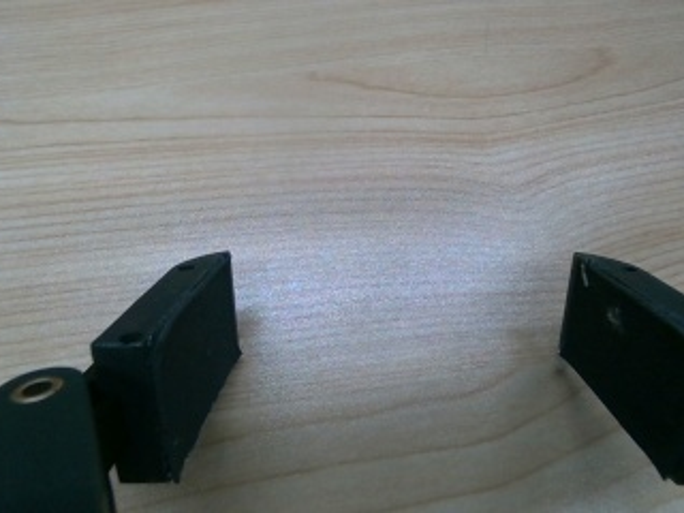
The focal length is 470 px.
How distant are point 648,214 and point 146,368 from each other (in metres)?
0.129

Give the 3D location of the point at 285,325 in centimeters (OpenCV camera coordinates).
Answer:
(-1.3, 1.6, 10.8)

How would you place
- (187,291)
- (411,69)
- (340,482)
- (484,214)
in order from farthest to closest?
(411,69)
(484,214)
(340,482)
(187,291)

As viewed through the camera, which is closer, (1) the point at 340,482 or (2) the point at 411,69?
(1) the point at 340,482

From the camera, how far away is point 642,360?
71 mm

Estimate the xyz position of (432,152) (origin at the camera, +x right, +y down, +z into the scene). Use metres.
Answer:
(0.026, -0.029, 0.130)

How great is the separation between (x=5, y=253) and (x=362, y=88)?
0.339 ft

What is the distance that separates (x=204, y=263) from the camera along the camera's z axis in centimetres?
8.4

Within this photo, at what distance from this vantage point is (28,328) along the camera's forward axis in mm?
105

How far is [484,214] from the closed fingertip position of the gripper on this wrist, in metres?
0.033

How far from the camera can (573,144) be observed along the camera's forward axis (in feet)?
0.439

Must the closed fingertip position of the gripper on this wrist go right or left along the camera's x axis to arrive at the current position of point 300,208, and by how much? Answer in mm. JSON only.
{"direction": "left", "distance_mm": 23}

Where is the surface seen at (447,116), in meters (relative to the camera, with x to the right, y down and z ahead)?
(0.031, -0.041, 0.136)

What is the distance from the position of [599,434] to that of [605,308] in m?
0.038

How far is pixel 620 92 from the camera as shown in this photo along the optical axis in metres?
0.143

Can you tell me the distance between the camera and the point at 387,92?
0.455 ft

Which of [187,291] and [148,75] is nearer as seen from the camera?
[187,291]

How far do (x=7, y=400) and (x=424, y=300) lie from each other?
0.268 feet

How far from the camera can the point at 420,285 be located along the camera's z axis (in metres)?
0.113

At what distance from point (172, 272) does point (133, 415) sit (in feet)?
0.085

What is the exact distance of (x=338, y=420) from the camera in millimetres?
99

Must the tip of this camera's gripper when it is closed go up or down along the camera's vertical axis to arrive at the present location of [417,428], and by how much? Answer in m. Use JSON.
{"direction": "down", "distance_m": 0.029}

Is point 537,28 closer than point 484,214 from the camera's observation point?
No

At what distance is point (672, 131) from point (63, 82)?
0.182m

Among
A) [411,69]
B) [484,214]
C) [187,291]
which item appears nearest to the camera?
[187,291]

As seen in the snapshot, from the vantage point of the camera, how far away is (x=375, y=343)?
0.107 meters

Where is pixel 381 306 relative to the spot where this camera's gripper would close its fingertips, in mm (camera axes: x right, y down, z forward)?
(-3, 4, -3)
